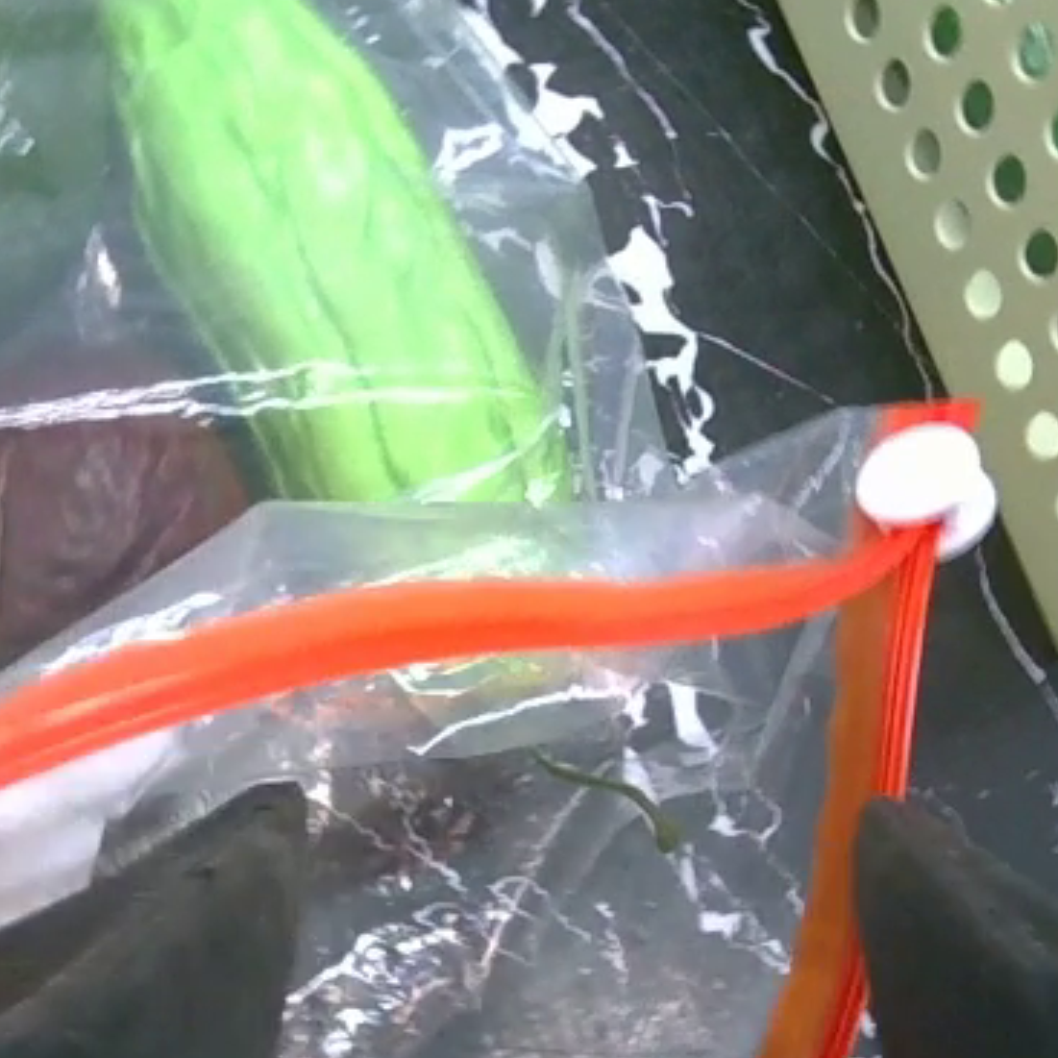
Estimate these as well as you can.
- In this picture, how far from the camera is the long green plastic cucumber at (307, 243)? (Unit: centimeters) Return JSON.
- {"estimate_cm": 16.3}
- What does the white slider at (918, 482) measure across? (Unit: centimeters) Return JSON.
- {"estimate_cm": 1.6}
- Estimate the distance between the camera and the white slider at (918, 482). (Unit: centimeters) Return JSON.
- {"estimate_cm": 13.7}
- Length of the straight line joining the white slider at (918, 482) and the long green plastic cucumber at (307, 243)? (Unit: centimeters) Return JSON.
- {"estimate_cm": 8.6}
